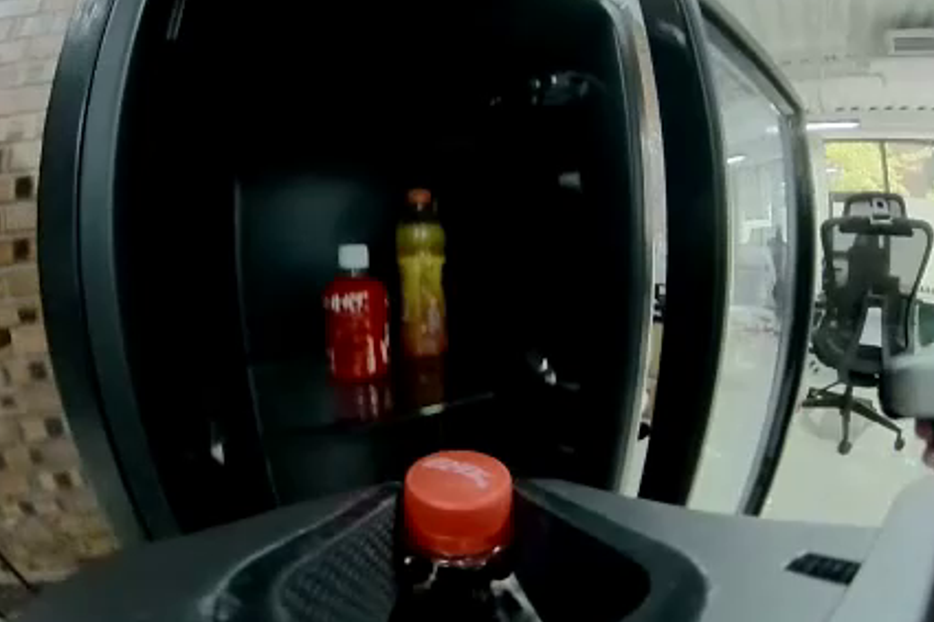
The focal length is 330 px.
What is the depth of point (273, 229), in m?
0.39
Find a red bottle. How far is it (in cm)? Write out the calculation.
Location: (354, 302)
Edge pixels: (326, 313), (387, 313)
Apparent span = 387 − 326 = 61 px
Real span ≈ 6.2 cm
Distance = focal length × real span ÷ apparent span = 330 × 6.2 ÷ 61 = 33.5 cm
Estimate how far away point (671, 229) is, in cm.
22.0
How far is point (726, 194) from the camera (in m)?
0.19
